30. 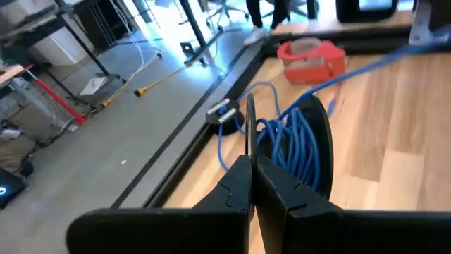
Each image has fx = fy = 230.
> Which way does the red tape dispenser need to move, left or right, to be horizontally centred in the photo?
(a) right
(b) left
b
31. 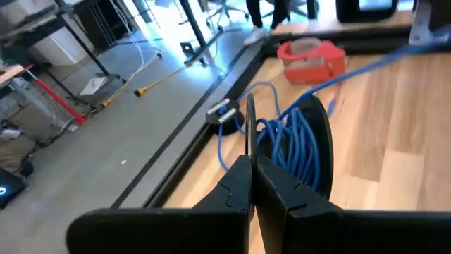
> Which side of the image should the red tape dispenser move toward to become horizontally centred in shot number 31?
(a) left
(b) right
a
